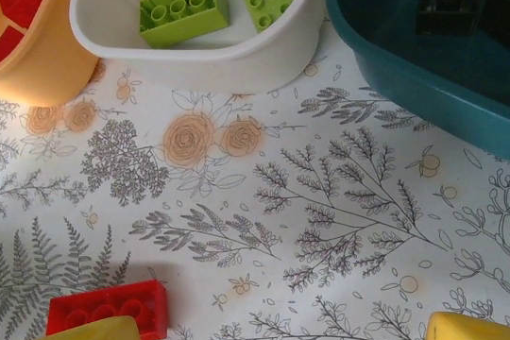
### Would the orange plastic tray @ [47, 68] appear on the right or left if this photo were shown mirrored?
Right.

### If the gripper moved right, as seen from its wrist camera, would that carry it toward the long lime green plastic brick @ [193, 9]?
No.

